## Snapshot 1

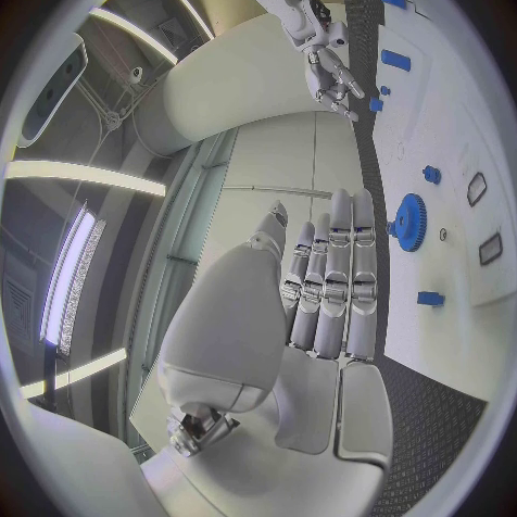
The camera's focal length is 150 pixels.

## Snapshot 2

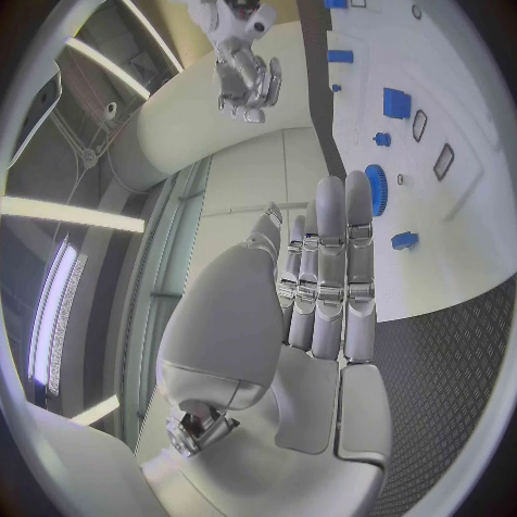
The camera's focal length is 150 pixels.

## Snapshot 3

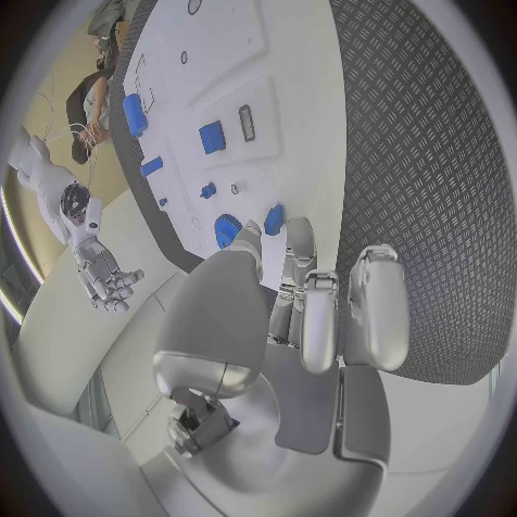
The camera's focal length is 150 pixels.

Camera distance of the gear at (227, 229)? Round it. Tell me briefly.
Looks like 0.2 m.

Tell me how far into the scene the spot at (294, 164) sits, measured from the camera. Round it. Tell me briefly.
The spot at (294, 164) sits about 0.1 m away.

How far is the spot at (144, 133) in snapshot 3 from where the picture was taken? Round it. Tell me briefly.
Approximately 0.2 m.

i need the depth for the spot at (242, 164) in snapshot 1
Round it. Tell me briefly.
I'd estimate 1.2 m.

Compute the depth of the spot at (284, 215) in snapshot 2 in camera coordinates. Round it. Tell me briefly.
The depth is 1.1 m.

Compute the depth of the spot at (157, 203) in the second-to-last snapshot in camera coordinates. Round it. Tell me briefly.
Somewhere near 1.5 m.

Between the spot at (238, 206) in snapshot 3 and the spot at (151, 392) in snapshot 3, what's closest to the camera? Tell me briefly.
It's the spot at (238, 206) in snapshot 3.

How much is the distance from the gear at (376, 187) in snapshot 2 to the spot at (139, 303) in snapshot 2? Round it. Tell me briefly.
Best guess: 2.0 m.

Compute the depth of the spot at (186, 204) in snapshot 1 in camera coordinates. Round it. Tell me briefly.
The camera is 1.8 m from the spot at (186, 204) in snapshot 1.

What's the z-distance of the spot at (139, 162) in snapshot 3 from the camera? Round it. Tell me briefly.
Roughly 0.3 m.

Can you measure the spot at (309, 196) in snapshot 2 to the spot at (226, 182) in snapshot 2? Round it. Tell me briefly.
Somewhere around 0.8 m.

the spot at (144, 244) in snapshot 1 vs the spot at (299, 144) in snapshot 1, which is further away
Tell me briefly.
The spot at (144, 244) in snapshot 1 is further.

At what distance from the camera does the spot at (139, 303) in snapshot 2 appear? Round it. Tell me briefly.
Around 1.4 m.

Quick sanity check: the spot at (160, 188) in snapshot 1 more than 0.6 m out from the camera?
Yes

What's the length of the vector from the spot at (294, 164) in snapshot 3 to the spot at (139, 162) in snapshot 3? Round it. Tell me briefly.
It comes to 0.4 m.

